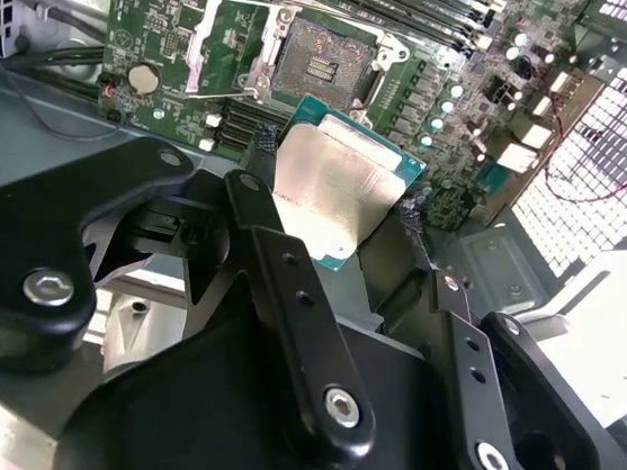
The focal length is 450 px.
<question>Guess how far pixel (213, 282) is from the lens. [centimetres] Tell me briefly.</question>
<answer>Relative to the camera, pixel (213, 282) sits at a depth of 9.8 centimetres.</answer>
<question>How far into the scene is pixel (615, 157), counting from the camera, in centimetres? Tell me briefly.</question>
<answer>The distance from the camera to pixel (615, 157) is 25.8 centimetres.</answer>
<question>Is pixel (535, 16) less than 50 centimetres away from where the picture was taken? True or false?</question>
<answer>True.</answer>
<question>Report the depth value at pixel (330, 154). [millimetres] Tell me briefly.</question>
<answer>In this image, the depth of pixel (330, 154) is roughly 139 millimetres.</answer>
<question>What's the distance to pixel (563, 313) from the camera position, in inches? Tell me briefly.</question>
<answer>The depth of pixel (563, 313) is 10.2 inches.</answer>
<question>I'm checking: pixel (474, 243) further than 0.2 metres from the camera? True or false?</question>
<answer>True.</answer>
